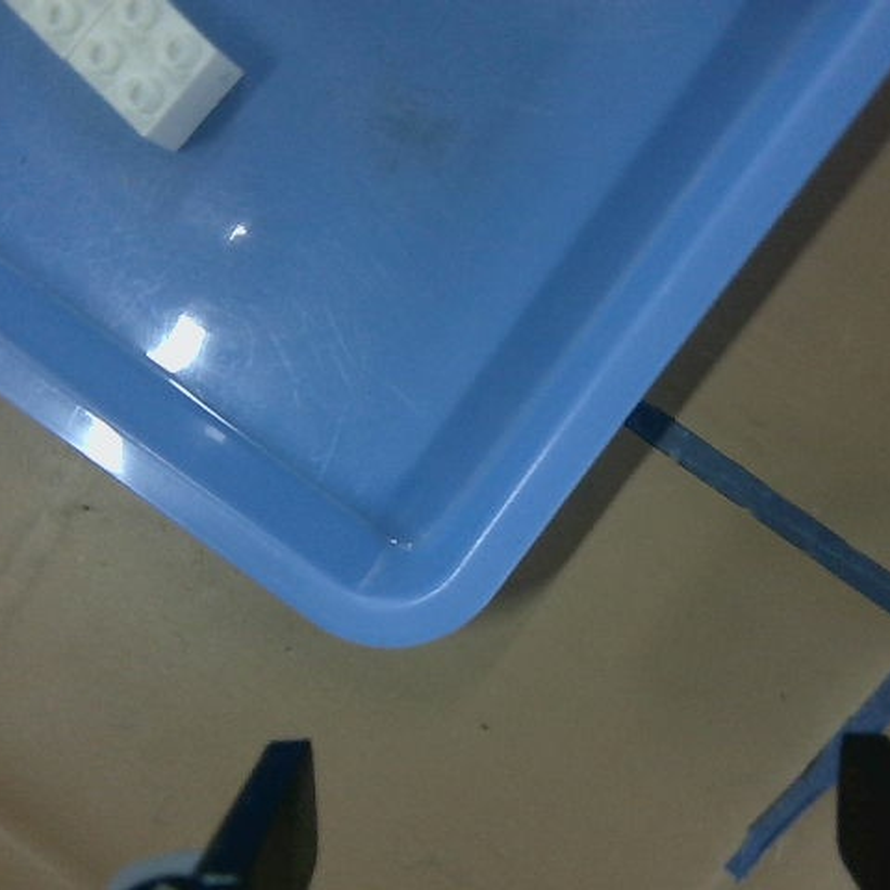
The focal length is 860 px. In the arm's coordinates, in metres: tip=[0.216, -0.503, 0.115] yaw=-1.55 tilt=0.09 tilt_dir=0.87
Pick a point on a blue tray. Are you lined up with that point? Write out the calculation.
Blue tray: pixel (353, 329)
Going straight down, the gripper lands at: (571, 603)
Error right in the picture ≈ -0.067 m
Error up in the picture ≈ 0.090 m
Picture right, in the arm's axes = (cos(yaw), sin(yaw)) = (cos(-1.55), sin(-1.55)) = (0.021, -1.000)
Picture up, in the arm's axes = (-sin(yaw), cos(yaw)) = (1.000, 0.021)
Move = error right × picture right + error up × picture up = -0.067 × (0.021, -1.000) + 0.090 × (1.000, 0.021) = (0.089, 0.069) m
Goal = tip + move = (0.216, -0.503) + (0.089, 0.069) = (0.305, -0.434) m
Distance to move = √(0.089² + 0.069²) = 0.113 m
Lined up (within 0.02 m)? 0.113 ≥ 0.02, so no
